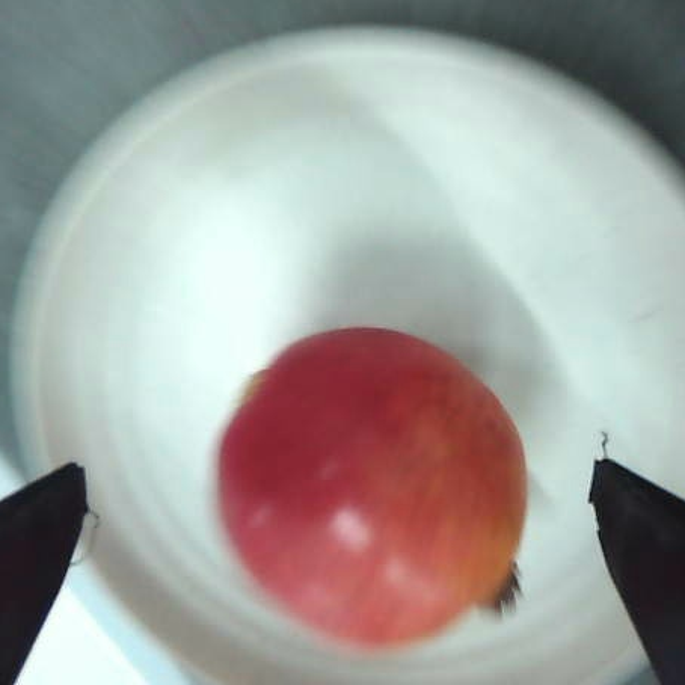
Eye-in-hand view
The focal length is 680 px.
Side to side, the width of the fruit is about 2.7 in.
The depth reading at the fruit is 5.3 in.
